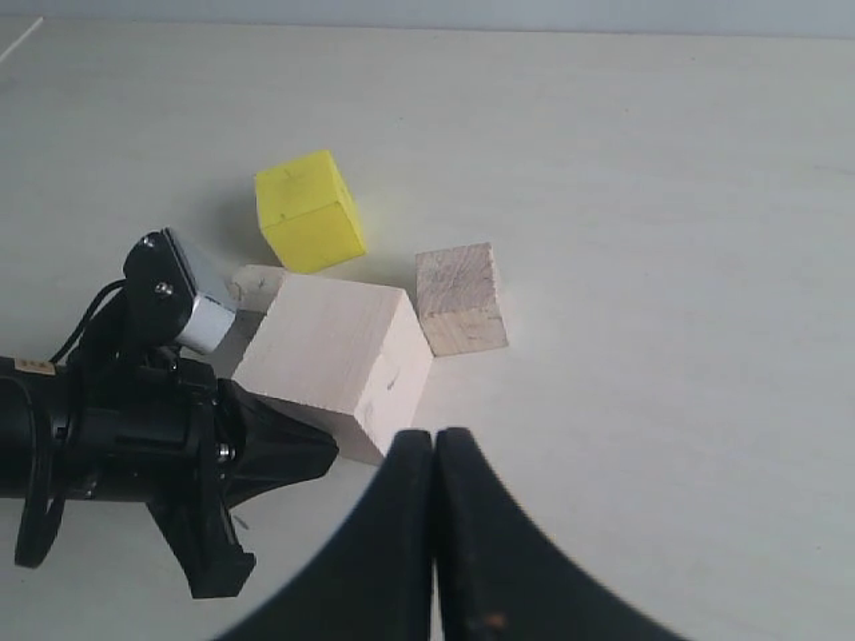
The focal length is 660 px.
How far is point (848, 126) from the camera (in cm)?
46.9
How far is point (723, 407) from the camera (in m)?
0.375
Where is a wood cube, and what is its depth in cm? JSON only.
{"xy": [339, 357], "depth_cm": 36.0}
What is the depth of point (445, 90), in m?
0.605
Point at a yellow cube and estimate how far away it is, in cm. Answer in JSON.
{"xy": [303, 200], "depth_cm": 46.5}
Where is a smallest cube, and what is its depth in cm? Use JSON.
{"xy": [461, 321], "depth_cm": 40.6}
